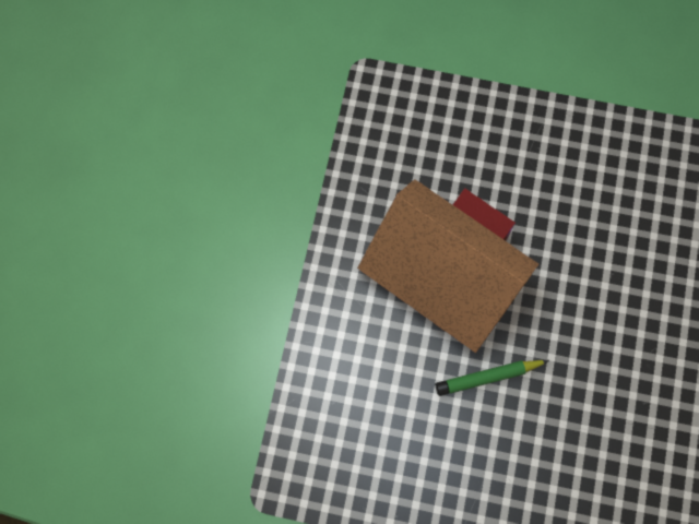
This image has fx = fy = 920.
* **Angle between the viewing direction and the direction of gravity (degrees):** 16
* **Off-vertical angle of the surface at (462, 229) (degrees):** 51
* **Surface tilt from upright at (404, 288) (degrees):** 40
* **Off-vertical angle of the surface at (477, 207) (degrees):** 90
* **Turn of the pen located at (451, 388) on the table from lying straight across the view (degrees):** 14
